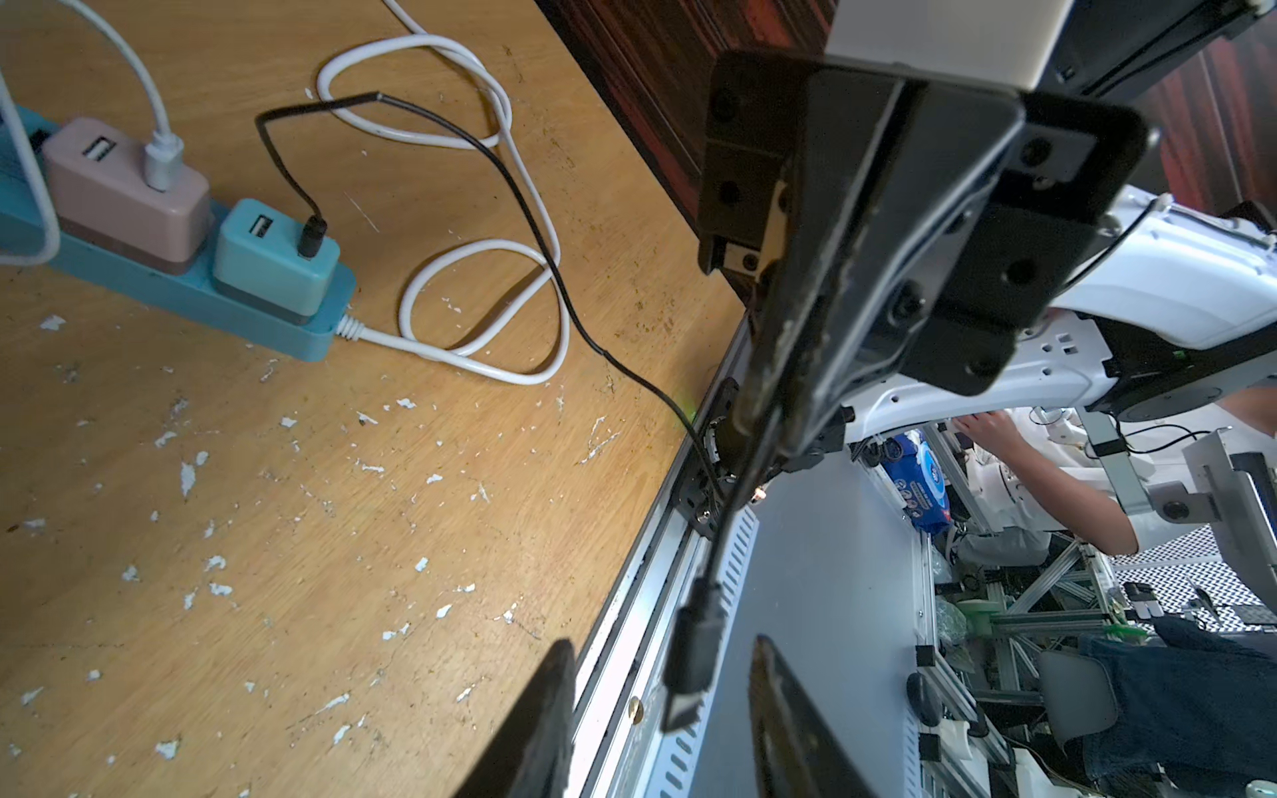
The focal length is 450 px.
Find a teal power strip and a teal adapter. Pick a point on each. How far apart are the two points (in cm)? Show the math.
Teal power strip: pixel (157, 289), depth ≈ 21.3 cm
Teal adapter: pixel (273, 259), depth ≈ 19.9 cm
Difference in the image plane ≈ 6.7 cm
Depth difference = 21.3 - 19.9 = 1.4 cm
Straight-line distance = √(difference in the image plane² + depth difference²) = √(6.7² + 1.4²) = 6.8 cm
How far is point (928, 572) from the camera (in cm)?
86.6
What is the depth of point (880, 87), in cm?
9.9
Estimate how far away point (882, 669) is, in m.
0.61
